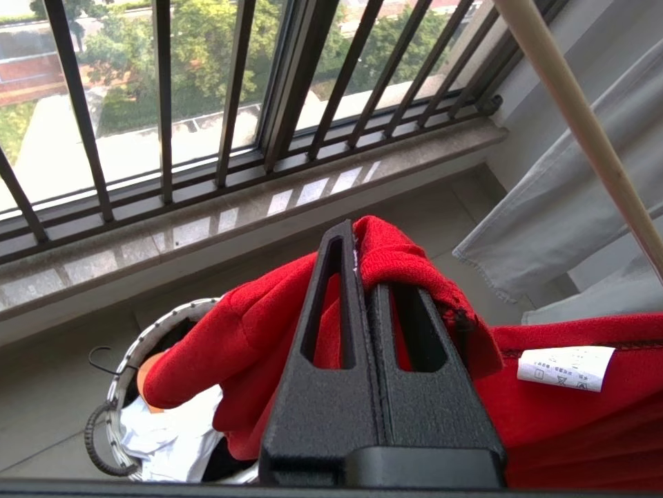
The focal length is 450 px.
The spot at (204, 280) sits 51.3 inches from the camera.
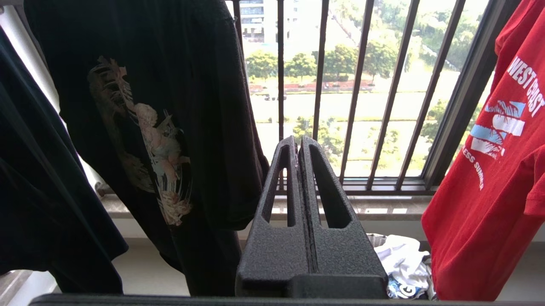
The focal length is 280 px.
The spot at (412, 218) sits 47.5 inches from the camera.
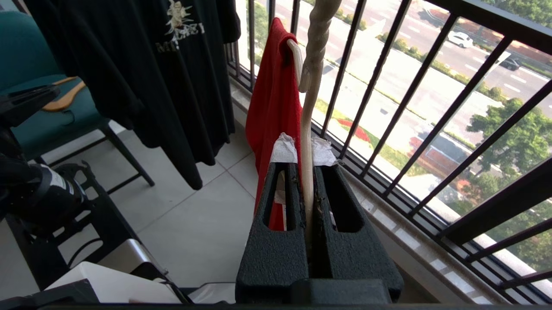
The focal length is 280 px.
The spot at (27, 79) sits 40.0 inches from the camera.
